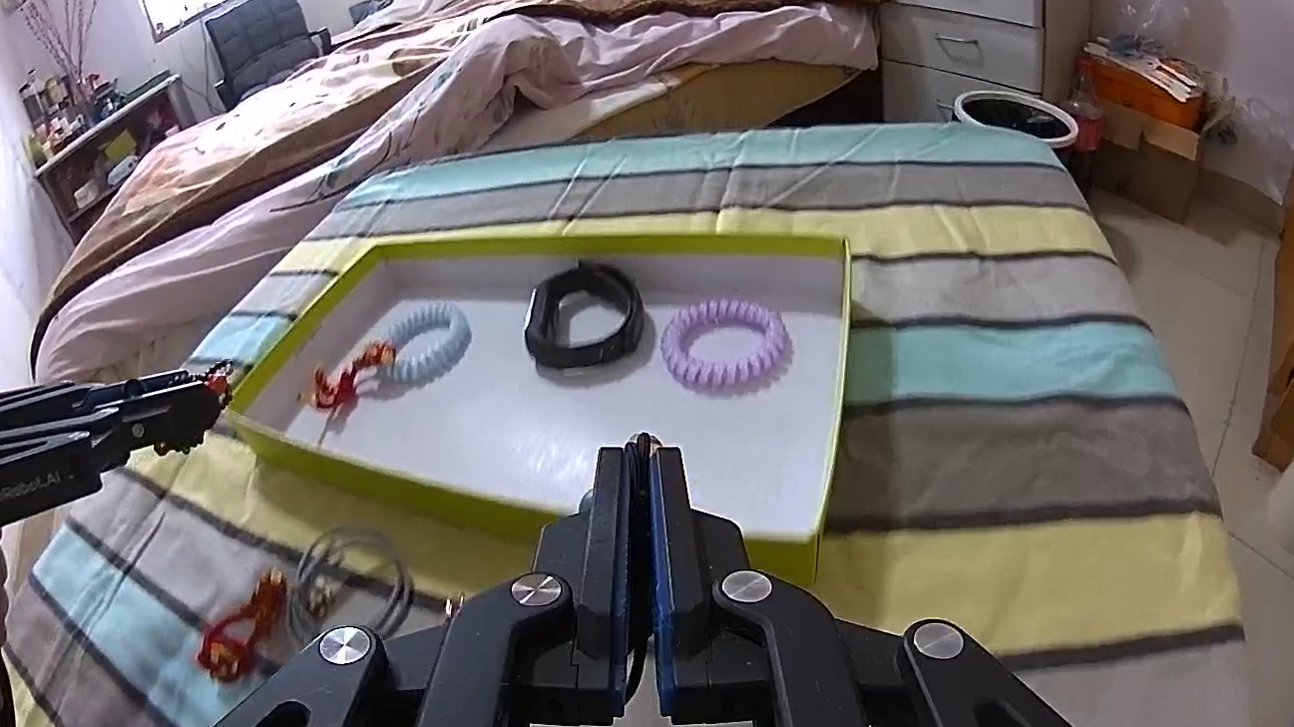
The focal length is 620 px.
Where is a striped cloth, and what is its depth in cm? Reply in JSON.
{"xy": [1022, 488], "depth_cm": 17.7}
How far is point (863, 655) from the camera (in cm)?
6.7
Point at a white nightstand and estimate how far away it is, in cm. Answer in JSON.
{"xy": [988, 10], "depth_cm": 92.7}
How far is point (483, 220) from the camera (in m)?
0.42
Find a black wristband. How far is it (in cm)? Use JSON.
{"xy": [606, 285], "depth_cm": 30.3}
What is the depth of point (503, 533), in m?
0.21
